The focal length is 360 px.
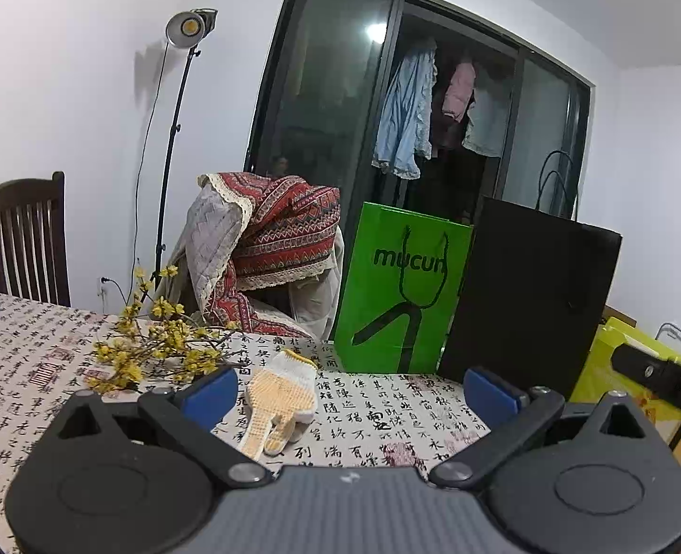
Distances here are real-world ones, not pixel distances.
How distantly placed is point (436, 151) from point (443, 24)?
1.109 metres

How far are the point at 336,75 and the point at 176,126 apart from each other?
959 mm

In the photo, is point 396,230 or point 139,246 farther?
point 139,246

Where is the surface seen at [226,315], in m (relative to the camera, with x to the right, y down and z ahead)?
(-0.292, 0.096, 0.870)

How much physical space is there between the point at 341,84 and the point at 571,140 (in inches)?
71.80

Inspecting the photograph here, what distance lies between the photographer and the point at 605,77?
1.988 metres

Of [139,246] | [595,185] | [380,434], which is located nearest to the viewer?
[380,434]

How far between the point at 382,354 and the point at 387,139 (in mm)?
2324

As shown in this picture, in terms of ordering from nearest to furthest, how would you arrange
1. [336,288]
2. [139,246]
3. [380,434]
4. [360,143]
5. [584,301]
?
[380,434]
[584,301]
[336,288]
[139,246]
[360,143]

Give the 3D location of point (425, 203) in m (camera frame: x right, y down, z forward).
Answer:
(0.735, -0.643, 2.984)

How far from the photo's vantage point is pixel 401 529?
45 mm

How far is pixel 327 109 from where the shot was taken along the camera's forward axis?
74.26 inches

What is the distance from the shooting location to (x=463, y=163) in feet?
9.508

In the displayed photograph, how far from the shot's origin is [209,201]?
1.010m

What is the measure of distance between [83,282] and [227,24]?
1477mm

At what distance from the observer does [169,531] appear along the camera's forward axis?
4.0cm

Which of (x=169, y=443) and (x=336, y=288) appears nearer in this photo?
(x=169, y=443)

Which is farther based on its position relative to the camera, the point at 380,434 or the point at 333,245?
the point at 333,245

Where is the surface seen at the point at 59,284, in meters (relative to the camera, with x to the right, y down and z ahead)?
(-0.943, 0.022, 0.911)

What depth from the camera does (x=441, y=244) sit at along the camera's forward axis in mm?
550

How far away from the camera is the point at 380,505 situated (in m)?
0.051

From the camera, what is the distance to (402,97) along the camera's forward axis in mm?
2451

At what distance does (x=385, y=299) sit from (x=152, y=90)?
1.666 m
